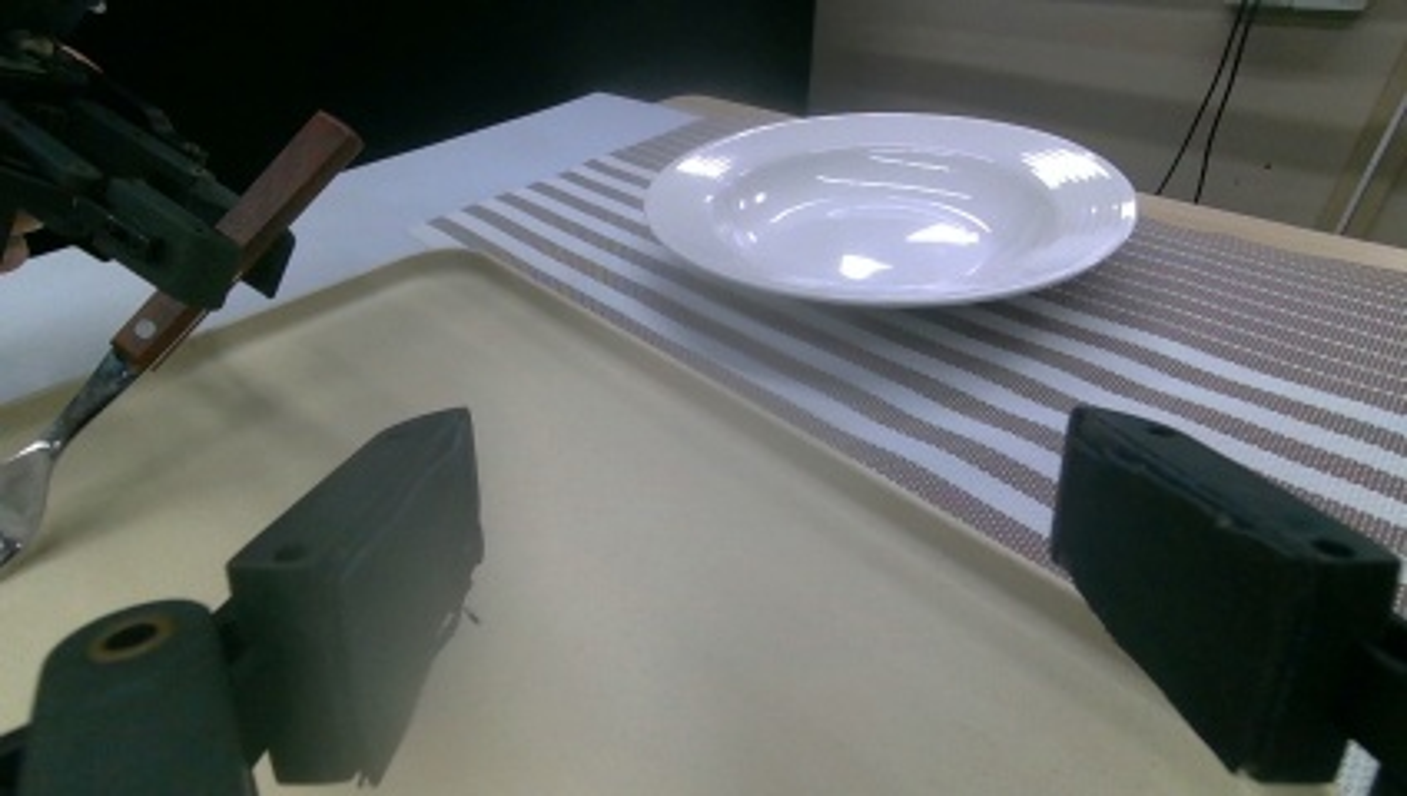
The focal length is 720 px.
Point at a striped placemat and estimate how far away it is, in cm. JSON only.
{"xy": [1232, 339], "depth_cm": 27.1}
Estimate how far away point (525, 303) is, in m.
0.321
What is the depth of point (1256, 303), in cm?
29.0
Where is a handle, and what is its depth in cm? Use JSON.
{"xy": [323, 144], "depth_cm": 21.8}
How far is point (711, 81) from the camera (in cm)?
115.1
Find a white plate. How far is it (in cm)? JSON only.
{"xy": [867, 207], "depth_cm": 37.4}
